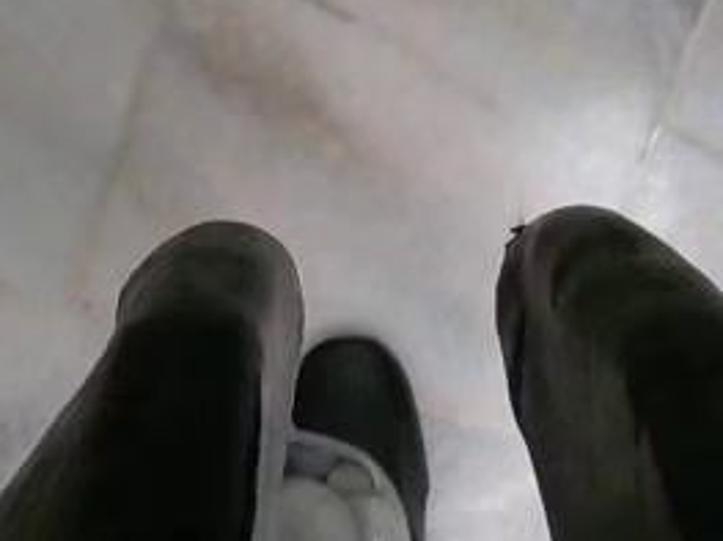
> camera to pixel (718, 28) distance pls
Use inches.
About 23.8 in.
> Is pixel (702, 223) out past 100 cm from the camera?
No
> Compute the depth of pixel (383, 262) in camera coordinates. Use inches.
It's 24.1 in away.
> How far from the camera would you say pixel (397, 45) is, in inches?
Roughly 24.1 in from the viewpoint.
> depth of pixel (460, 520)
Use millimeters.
I'd estimate 613 mm.
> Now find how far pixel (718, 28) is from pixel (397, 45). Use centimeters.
roughly 17.2 cm
